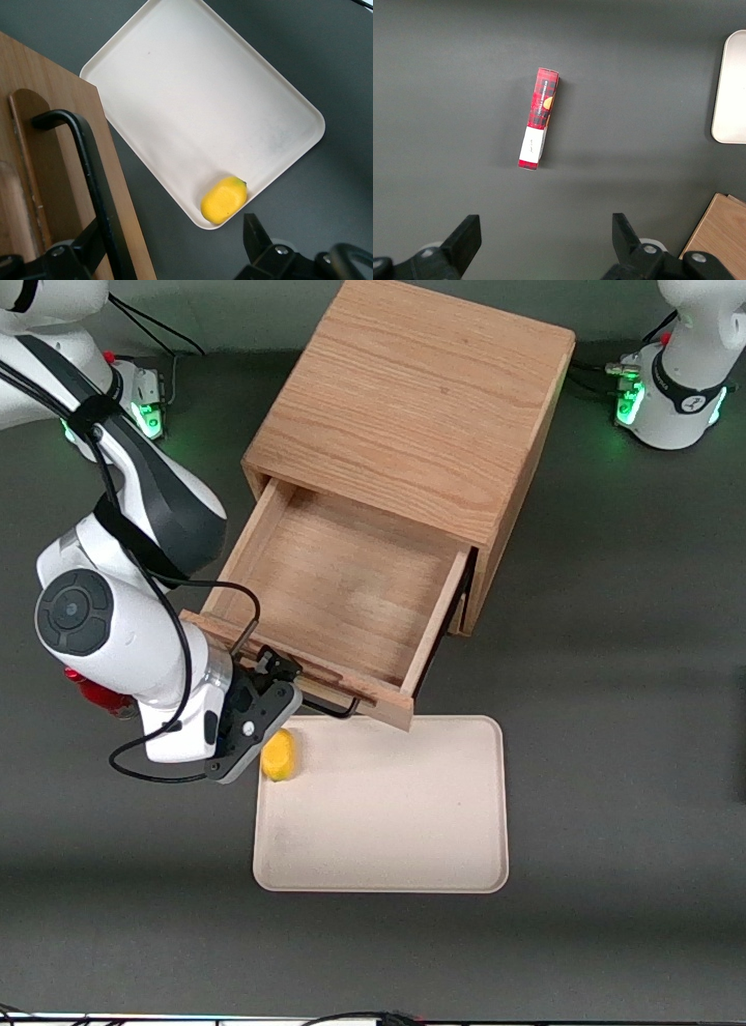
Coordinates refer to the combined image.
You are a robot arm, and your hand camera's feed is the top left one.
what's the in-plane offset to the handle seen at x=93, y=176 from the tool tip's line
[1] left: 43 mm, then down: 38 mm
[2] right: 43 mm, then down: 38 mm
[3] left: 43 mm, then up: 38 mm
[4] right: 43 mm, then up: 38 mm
[3] left: 43 mm, then up: 38 mm
